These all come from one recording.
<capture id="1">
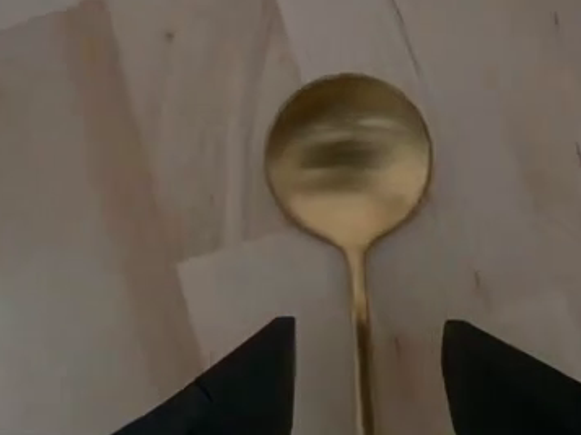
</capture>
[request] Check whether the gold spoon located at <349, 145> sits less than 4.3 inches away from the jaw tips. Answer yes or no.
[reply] yes
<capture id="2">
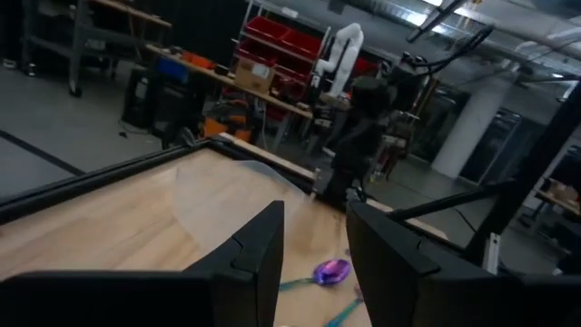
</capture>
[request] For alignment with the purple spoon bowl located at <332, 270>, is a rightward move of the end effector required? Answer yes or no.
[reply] yes
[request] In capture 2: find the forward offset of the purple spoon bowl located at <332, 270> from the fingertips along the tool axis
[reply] 11.0 inches
